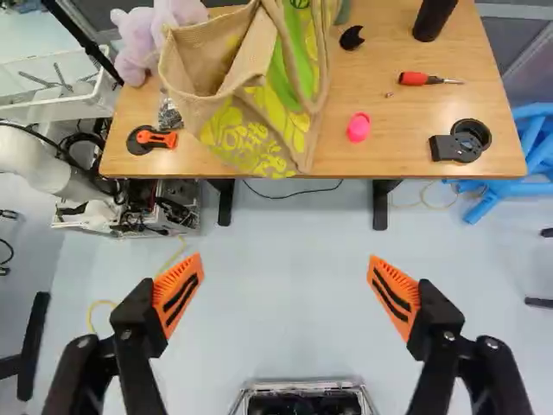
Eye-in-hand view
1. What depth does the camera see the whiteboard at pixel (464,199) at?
not found
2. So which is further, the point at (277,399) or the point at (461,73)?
the point at (277,399)
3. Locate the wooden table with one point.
(393,151)
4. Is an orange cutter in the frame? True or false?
true
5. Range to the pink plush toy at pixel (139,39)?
52.5 centimetres
